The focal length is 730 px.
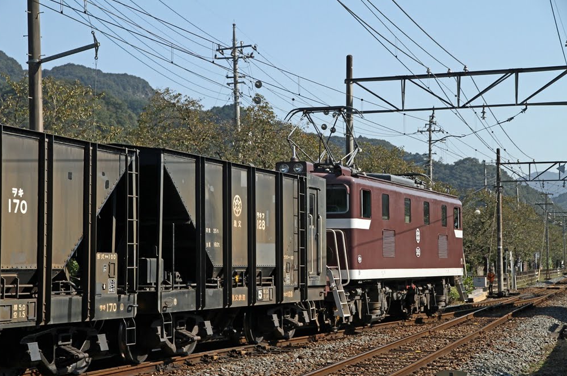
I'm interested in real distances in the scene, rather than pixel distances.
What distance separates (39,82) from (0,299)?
21.7 ft

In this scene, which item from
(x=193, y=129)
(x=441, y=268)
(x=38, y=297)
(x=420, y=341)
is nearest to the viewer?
(x=38, y=297)

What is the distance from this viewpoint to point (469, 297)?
36.5 meters

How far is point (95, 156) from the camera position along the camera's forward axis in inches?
410

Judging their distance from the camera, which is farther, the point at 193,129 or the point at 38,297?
the point at 193,129

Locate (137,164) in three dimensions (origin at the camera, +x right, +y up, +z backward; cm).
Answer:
(-231, 37, -1153)

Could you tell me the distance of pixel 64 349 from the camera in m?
10.2

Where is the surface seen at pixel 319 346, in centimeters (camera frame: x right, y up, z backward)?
(77, -338, -1553)

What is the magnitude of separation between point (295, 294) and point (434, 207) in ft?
28.8

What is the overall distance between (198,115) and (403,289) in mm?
14148

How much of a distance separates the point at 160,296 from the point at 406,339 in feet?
24.3

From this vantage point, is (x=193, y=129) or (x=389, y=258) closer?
(x=389, y=258)

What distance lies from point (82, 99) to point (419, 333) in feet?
44.1

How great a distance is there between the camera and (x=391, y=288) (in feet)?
67.5

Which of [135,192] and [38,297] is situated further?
[135,192]

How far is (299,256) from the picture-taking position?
1570 cm

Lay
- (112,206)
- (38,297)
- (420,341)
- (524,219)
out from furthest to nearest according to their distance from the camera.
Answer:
(524,219)
(420,341)
(112,206)
(38,297)

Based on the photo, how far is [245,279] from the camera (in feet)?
46.0

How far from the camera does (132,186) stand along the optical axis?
11245 mm

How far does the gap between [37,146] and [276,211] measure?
646 cm

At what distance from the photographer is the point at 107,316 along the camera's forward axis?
34.1 feet

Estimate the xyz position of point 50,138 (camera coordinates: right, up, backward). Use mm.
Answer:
(-3087, 655, -9618)

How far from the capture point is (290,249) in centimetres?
1545
